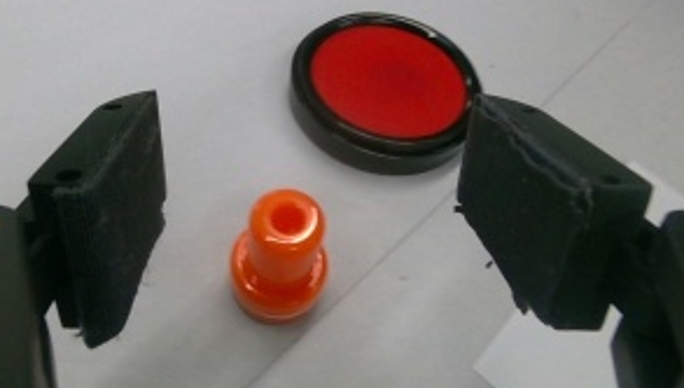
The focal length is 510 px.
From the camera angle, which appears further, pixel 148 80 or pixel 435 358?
pixel 148 80

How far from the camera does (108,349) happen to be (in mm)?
124

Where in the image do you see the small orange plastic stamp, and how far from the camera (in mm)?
(278, 269), 118 mm

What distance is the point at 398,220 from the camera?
163 millimetres

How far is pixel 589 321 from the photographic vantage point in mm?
88

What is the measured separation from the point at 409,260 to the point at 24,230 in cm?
11.0

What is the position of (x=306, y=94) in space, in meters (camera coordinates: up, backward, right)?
(0.033, -0.168, -0.012)

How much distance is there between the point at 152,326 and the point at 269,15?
0.439 ft

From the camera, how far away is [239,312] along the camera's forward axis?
5.37 inches

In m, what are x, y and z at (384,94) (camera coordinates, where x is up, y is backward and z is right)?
(0.034, -0.176, 0.014)

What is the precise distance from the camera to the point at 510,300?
156 mm

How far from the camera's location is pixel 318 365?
13.4cm

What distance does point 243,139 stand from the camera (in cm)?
16.8

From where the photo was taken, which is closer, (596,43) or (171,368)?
(171,368)

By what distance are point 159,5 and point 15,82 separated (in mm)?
65

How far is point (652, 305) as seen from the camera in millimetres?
73

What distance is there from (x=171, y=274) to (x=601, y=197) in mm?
106

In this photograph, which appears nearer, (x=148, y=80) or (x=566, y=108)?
(x=148, y=80)
